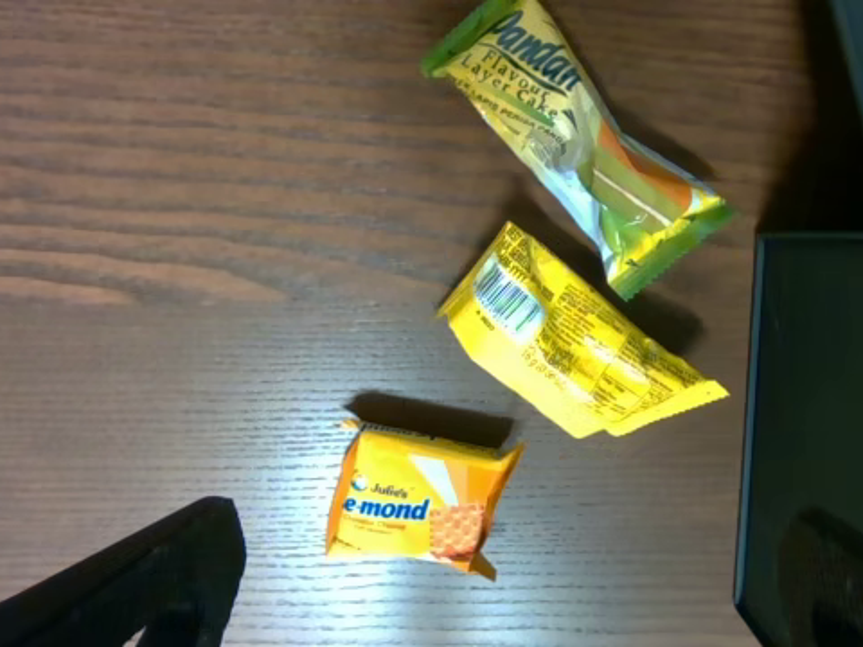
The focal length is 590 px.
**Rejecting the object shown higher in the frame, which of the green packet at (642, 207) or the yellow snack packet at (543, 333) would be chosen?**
The yellow snack packet.

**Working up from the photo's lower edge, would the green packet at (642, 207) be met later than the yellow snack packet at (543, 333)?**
Yes.

